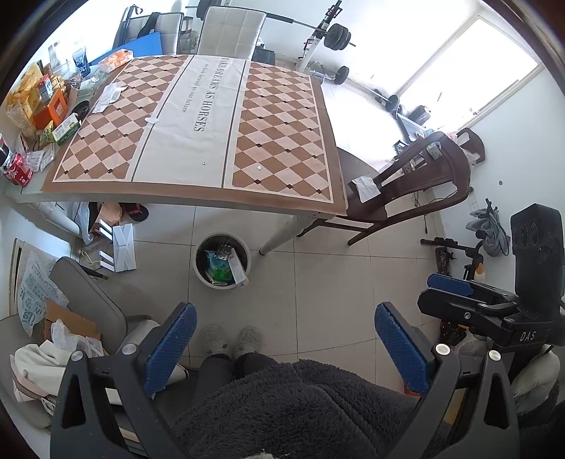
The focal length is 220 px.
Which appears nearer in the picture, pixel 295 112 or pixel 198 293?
pixel 295 112

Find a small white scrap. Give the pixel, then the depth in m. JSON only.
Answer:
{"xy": [152, 120], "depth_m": 0.442}

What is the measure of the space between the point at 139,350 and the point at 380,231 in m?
1.706

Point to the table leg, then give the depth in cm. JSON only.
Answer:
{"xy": [283, 230], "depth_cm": 84.4}

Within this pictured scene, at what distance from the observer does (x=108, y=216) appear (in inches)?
33.34

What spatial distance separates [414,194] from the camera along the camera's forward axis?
1927 mm

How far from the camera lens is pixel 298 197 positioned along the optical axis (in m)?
0.520

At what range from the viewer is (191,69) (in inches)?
21.40

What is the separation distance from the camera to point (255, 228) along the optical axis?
123.1cm

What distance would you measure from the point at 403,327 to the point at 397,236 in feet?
5.800

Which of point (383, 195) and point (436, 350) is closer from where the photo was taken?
point (436, 350)

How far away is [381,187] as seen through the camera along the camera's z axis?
1111 mm

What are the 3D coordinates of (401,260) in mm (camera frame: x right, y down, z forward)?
(935, 157, 1560)

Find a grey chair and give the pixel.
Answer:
(88,300)

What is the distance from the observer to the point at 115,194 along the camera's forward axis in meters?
0.367

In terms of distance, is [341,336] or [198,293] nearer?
[198,293]

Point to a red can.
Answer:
[19, 171]

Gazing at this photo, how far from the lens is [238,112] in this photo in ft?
1.783

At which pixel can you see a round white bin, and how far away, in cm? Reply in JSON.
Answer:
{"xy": [222, 261], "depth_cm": 88.6}

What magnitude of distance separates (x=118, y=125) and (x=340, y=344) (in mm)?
1466

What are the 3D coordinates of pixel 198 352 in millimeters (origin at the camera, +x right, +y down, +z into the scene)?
(-439, 563, 927)

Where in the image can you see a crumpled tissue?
(108, 95)

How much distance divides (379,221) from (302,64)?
6.767 feet
